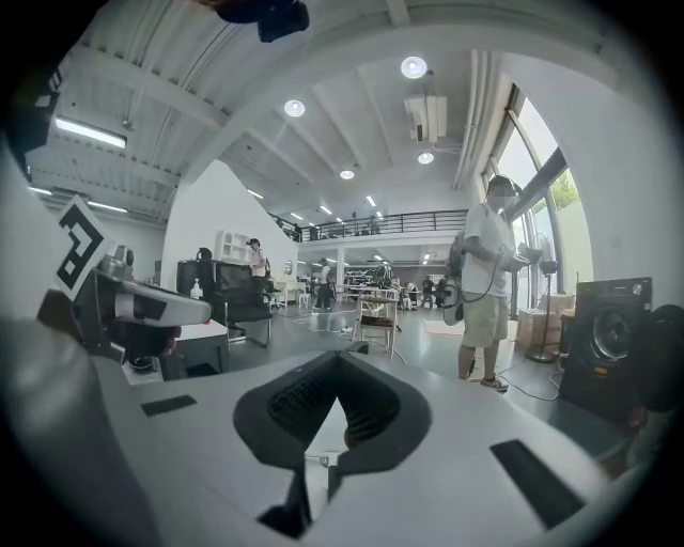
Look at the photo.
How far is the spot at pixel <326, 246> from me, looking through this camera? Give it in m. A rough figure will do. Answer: 6.68
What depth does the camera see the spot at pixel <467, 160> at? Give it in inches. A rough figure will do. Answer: 131
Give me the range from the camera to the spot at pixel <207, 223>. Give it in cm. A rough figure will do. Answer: 298
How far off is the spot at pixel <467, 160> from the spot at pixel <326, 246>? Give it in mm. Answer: 5712
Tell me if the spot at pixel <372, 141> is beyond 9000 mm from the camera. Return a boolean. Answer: false
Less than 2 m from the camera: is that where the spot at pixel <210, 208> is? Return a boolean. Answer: false
